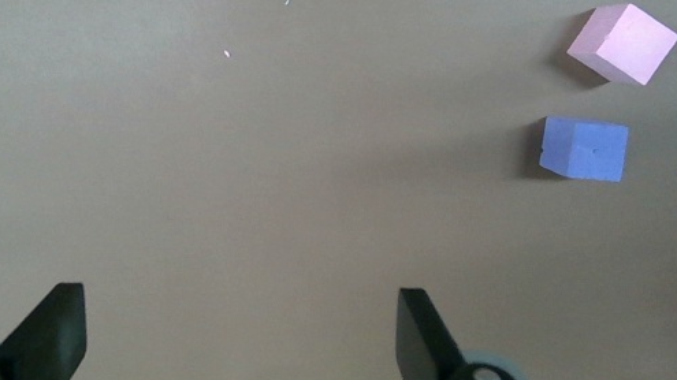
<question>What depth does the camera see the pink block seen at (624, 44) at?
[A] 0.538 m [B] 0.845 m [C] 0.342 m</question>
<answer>A</answer>
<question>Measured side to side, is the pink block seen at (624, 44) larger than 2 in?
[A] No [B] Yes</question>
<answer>B</answer>
